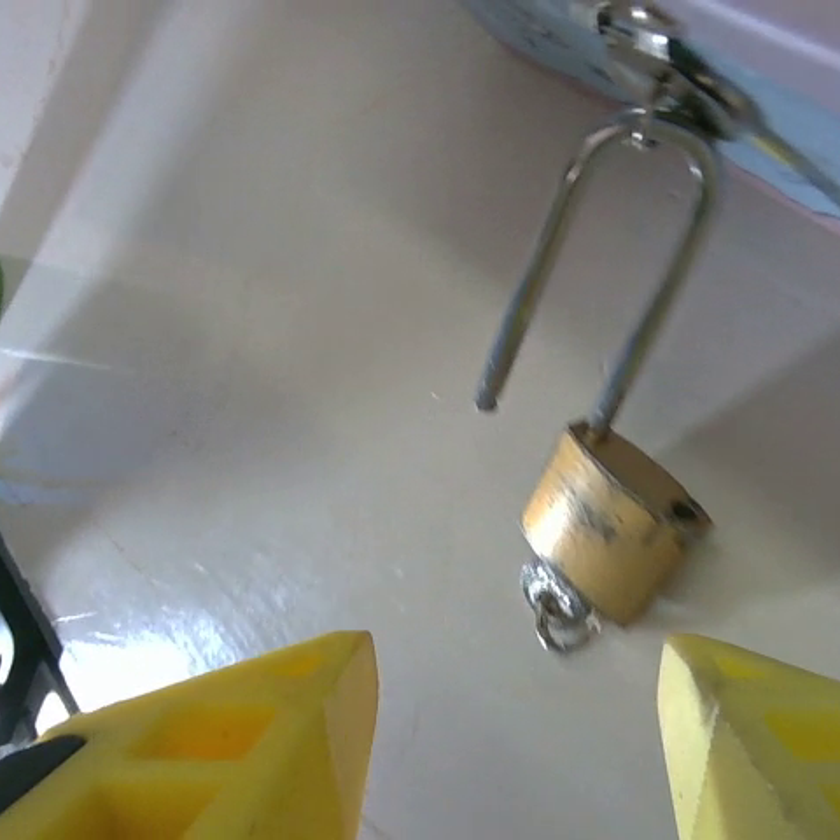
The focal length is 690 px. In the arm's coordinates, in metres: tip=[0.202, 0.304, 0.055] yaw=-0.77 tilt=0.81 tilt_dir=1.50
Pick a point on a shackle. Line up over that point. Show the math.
Shackle: pixel (639, 126)
Spot straight below the gripper: (621, 631)
Error right in the image ≈ 0.019 m
Error up in the image ≈ 0.071 m
Image right, in the arm's axes = (cos(yaw), sin(yaw)) = (cos(-0.77), sin(-0.77)) = (0.718, -0.696)
Image up, in the arm's axes = (-sin(yaw), cos(yaw)) = (0.696, 0.718)
Move = error right * image right + error up * image up = 0.019 * (0.718, -0.696) + 0.071 * (0.696, 0.718) = (0.063, 0.038) m
New position = tip + move = (0.202, 0.304) + (0.063, 0.038) = (0.265, 0.342) m
Length of the move = sqrt(0.063^2 + 0.038^2) = 0.074 m
Already lined up (within 0.02 m)? 0.074 >= 0.02, so no
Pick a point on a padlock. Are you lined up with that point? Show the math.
Padlock: pixel (611, 524)
Spot straight below the gripper: (621, 631)
Error right in the image ≈ 0.002 m
Error up in the image ≈ 0.018 m
Image right, in the arm's axes = (cos(yaw), sin(yaw)) = (cos(-0.77), sin(-0.77)) = (0.718, -0.696)
Image up, in the arm's axes = (-sin(yaw), cos(yaw)) = (0.696, 0.718)
Move = error right * image right + error up * image up = 0.002 * (0.718, -0.696) + 0.018 * (0.696, 0.718) = (0.014, 0.012) m
New position = tip + move = (0.202, 0.304) + (0.014, 0.012) = (0.216, 0.316) m
Length of the move = sqrt(0.014^2 + 0.012^2) = 0.018 m
Lined up (within 0.02 m)? 0.018 < 0.02, so yes
